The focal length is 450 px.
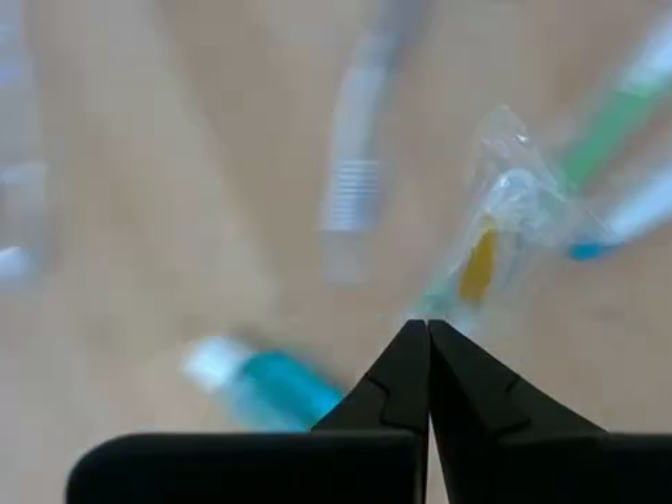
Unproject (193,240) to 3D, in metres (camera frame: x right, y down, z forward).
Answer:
(-0.069, -0.006, 0.229)

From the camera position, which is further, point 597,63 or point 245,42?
point 245,42

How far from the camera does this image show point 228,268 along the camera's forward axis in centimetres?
22.5

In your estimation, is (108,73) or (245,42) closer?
(245,42)

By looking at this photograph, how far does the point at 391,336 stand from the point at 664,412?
113 millimetres

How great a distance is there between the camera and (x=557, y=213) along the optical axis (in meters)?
0.168

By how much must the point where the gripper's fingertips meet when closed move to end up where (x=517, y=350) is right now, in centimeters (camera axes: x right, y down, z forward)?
(5.4, 2.1, 7.3)

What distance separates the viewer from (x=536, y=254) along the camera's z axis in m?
0.173

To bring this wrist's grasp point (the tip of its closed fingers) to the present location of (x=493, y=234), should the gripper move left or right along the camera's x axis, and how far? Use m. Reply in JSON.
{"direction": "right", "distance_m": 0.043}

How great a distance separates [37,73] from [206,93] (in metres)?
0.102

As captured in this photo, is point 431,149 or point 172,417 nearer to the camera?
point 431,149

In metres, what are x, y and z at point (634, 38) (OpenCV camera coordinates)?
(0.107, -0.077, 0.152)

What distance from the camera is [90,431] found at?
0.271 m

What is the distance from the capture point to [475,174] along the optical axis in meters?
0.178

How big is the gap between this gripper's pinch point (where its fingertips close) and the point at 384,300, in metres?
0.091

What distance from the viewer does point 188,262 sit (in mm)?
232

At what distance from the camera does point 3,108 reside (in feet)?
0.859

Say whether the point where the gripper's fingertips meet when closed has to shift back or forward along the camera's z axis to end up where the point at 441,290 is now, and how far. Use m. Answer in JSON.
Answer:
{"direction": "forward", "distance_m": 0.081}

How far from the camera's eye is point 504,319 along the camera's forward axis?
7.14 inches

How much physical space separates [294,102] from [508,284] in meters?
0.121

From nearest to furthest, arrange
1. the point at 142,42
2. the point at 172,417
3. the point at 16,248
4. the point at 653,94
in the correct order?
1. the point at 653,94
2. the point at 142,42
3. the point at 172,417
4. the point at 16,248

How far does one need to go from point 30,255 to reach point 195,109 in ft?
0.440

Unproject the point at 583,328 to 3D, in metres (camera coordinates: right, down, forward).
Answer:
(0.098, 0.030, 0.171)

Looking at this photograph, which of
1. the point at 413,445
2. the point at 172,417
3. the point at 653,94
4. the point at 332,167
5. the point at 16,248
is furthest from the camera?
the point at 16,248

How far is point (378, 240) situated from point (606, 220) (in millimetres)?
91

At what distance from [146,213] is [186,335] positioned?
0.065 meters

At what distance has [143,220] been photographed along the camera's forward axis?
0.239m
